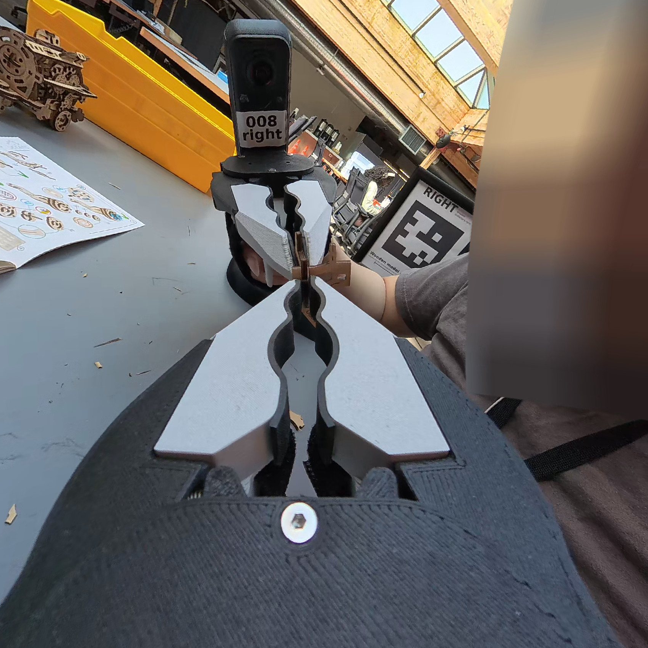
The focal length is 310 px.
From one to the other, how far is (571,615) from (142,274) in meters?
0.308

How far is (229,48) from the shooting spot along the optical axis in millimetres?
187

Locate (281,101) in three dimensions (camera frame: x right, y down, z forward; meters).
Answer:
(-0.033, -0.168, 0.222)

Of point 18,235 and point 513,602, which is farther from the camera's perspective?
point 18,235

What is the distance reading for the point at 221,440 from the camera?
6.7 centimetres

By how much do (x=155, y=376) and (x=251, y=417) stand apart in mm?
165

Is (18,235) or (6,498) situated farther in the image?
(18,235)

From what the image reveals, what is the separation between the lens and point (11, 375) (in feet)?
0.492

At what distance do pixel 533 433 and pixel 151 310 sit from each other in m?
0.330

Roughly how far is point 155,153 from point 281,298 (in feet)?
1.625

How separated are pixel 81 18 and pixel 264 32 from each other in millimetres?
512

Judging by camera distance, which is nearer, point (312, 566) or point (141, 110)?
point (312, 566)

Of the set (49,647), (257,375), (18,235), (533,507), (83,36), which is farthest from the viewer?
(83,36)

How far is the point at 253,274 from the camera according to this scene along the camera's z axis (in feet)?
0.864

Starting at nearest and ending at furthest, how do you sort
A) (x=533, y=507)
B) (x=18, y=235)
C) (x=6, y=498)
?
(x=533, y=507) → (x=6, y=498) → (x=18, y=235)

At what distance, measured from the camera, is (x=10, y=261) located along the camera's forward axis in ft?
0.618

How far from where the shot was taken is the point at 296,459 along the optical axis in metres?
0.235

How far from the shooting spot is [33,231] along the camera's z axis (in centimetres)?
21.0

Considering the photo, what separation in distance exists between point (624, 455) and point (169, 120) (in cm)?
61.9

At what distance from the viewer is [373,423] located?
7.2cm

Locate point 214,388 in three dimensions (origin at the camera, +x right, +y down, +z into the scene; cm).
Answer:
(-2.9, 1.6, 7.9)

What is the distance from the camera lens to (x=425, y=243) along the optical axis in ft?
2.741

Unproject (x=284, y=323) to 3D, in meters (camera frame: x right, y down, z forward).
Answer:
(-0.014, 0.000, 0.102)
